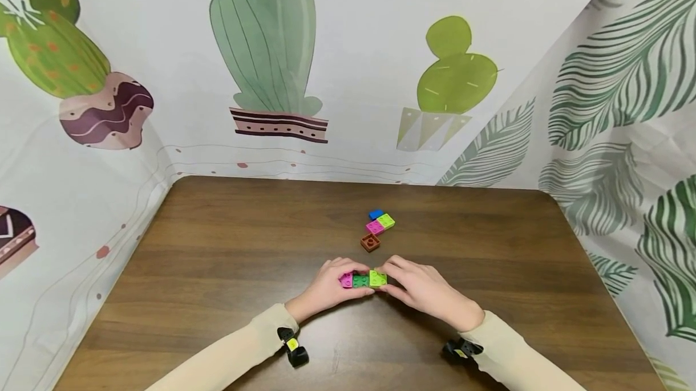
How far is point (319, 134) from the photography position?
1.816 feet

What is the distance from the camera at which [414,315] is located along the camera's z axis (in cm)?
50.8

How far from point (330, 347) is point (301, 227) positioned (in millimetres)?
278

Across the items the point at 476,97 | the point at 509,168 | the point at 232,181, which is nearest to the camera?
the point at 476,97

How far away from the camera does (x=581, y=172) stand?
1.910ft

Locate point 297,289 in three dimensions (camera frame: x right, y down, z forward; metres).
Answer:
(-0.103, 0.211, 0.539)

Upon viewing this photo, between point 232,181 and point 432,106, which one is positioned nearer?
point 432,106

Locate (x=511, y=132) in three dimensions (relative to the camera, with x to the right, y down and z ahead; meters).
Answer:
(0.324, -0.139, 0.539)

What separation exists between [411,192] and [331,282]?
36.3cm

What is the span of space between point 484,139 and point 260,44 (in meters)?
0.46

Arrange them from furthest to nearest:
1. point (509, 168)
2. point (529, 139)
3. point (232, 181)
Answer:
point (232, 181) → point (509, 168) → point (529, 139)

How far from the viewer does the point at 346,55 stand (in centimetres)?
40.1

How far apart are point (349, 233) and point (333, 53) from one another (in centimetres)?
40.1

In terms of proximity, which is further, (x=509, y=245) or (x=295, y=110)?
(x=509, y=245)

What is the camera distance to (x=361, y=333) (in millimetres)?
484

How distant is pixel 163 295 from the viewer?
0.52 m

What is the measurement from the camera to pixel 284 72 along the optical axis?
43.6 centimetres

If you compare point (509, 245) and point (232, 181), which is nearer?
point (509, 245)

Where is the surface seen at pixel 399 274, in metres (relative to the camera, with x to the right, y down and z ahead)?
(0.086, 0.147, 0.448)

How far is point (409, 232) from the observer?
635 mm

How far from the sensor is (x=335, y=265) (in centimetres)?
50.3

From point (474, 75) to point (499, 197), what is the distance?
0.41 meters

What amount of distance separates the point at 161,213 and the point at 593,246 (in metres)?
1.00
